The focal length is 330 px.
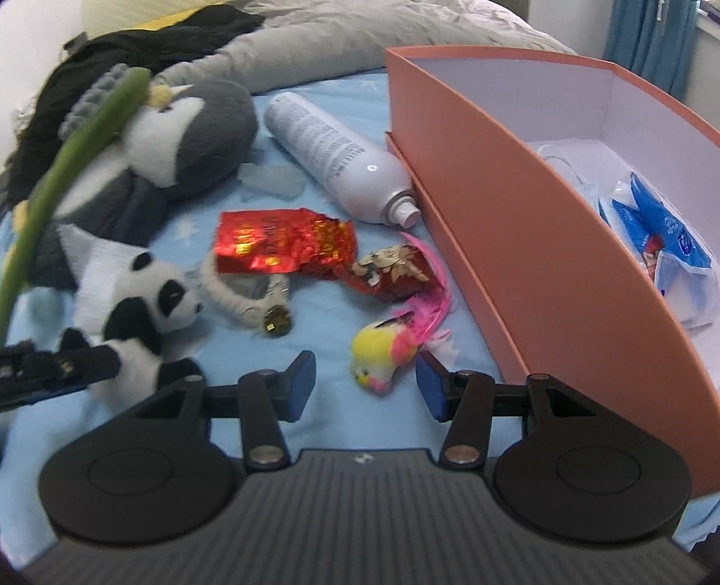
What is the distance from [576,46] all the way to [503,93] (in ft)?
6.37

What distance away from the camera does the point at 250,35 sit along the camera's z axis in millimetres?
431

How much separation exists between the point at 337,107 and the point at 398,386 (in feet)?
1.22

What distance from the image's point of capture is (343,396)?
0.18 meters

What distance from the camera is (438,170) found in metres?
0.21

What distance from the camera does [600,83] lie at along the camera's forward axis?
0.28 meters

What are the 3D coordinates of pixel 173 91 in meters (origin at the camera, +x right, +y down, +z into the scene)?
(-0.198, -0.194, 0.263)

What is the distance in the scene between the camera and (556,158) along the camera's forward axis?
317 millimetres

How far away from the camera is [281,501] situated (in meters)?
0.04

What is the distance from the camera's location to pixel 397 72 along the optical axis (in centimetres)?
23.3

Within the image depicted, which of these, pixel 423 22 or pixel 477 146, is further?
pixel 423 22

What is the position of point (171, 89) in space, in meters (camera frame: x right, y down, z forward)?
(-0.201, -0.197, 0.262)

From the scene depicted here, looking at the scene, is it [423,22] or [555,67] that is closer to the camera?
[555,67]

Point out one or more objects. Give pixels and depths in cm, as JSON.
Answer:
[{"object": "small bird toy", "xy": [383, 356], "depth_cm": 17.1}]

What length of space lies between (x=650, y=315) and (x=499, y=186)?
92 mm

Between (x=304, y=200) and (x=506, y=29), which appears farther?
(x=506, y=29)

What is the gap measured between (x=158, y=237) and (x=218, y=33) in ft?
1.53

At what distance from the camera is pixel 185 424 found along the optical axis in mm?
61
